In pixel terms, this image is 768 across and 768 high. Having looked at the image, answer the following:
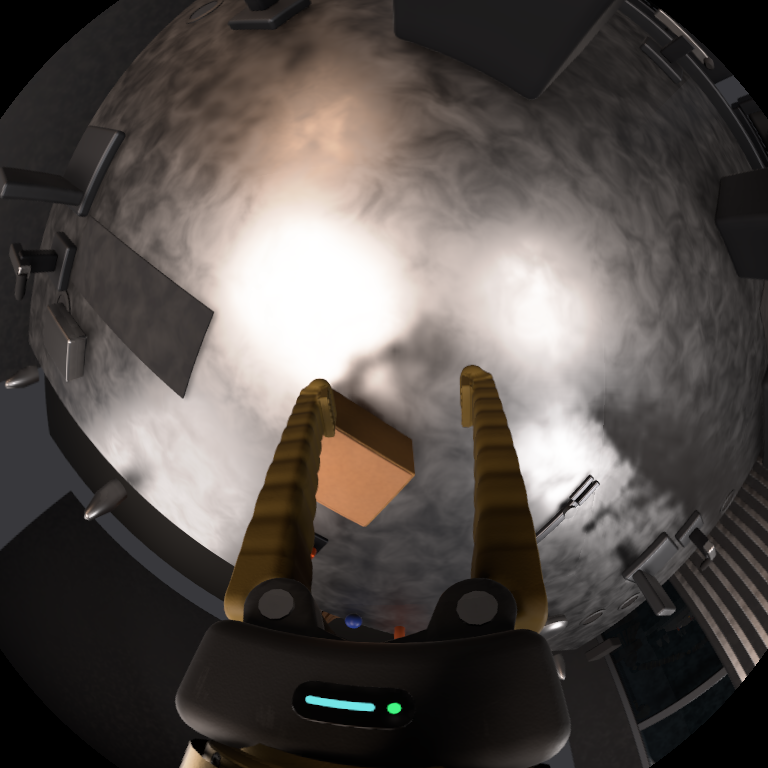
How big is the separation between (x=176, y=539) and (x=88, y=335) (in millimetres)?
2239

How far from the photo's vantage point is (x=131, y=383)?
335mm

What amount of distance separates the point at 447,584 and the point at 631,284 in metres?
0.566

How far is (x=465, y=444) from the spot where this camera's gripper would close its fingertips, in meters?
0.146

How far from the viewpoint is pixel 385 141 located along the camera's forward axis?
234 millimetres

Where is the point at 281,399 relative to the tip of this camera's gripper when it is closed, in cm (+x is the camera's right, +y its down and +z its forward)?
(-13.5, 0.9, 9.2)

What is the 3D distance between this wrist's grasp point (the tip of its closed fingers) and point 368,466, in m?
0.075

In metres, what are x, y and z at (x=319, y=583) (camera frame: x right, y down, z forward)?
(-0.122, 0.377, 0.429)

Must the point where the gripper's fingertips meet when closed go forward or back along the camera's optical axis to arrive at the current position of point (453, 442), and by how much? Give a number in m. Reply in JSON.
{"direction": "forward", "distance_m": 0.096}

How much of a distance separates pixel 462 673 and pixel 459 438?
312 mm

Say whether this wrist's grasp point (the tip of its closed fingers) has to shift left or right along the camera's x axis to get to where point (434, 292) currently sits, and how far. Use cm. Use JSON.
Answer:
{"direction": "right", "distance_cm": 4.3}

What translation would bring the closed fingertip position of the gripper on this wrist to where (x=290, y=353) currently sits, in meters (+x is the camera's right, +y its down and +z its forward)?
(-0.117, -0.045, 0.075)

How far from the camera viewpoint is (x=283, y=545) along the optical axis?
0.072 m

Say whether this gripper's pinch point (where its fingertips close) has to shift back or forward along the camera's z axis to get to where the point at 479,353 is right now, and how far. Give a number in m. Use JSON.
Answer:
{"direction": "forward", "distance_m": 0.064}

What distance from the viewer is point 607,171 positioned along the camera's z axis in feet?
0.701

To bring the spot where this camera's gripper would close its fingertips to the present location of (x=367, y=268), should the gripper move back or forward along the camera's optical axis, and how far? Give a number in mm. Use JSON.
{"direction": "forward", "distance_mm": 45}

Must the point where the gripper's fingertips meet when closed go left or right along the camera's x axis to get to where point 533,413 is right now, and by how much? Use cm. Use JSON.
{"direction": "right", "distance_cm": 17.5}

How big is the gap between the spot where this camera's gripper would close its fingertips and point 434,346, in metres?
0.093

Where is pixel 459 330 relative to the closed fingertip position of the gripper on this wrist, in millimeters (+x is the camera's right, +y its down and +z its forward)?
(71, -67, 59)

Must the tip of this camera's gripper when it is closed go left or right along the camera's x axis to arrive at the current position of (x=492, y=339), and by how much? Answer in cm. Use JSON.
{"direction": "right", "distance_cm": 10.9}
